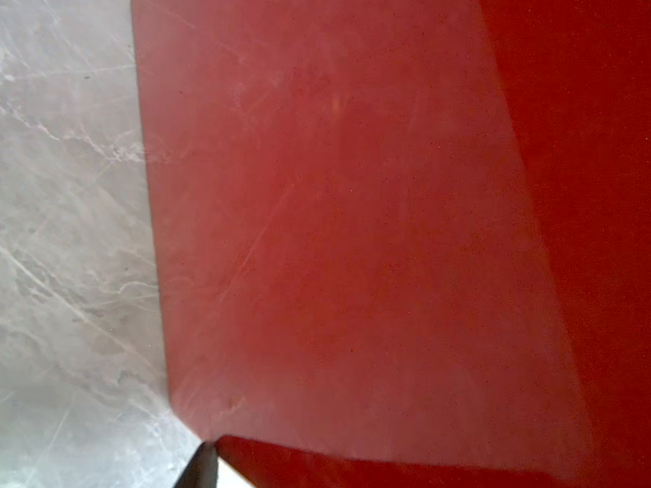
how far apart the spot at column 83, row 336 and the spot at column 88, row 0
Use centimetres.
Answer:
around 13.1 cm
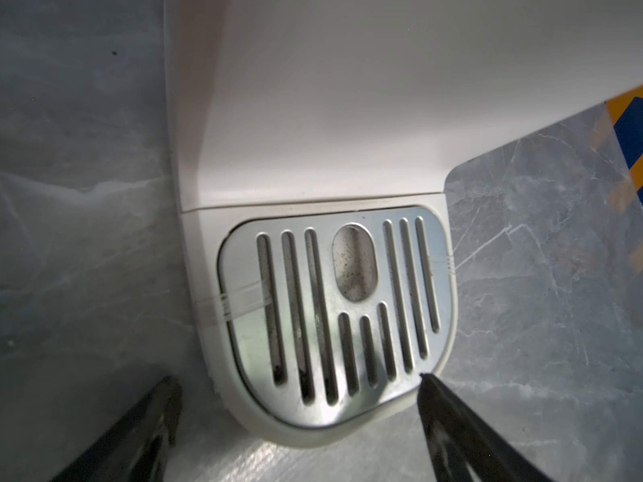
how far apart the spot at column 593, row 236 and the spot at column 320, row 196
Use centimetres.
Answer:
around 28.0 cm
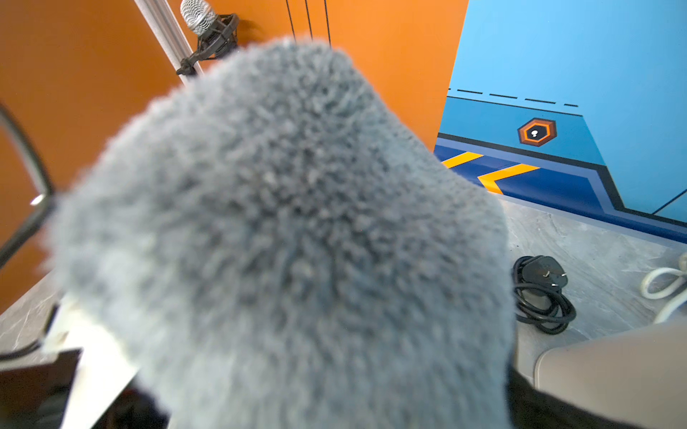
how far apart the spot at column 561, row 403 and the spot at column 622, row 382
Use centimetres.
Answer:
around 22.1 cm
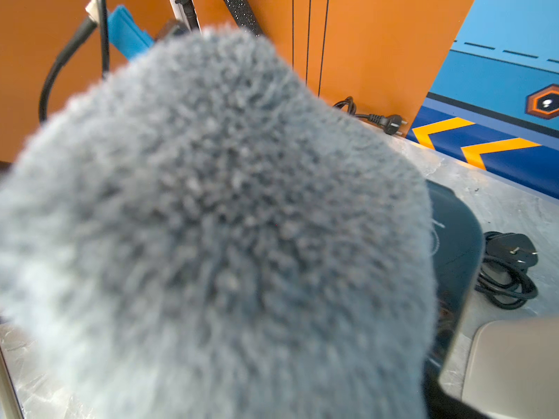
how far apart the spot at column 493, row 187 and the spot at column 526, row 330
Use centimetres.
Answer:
around 20.2 cm
